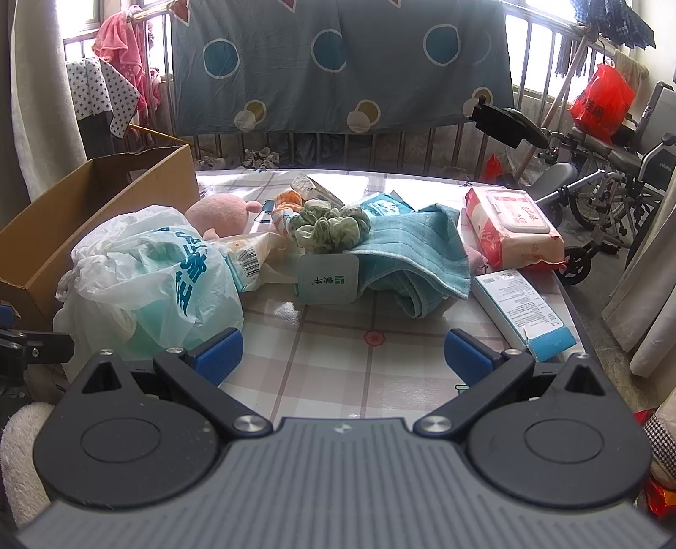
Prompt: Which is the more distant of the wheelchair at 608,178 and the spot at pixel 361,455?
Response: The wheelchair at 608,178

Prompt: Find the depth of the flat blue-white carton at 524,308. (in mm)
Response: 322 mm

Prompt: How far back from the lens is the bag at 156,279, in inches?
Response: 7.5 in

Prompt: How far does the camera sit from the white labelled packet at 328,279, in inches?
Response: 13.0 in

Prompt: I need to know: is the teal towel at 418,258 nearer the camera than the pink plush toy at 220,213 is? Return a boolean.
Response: True

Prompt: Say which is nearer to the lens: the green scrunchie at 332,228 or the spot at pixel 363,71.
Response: The green scrunchie at 332,228

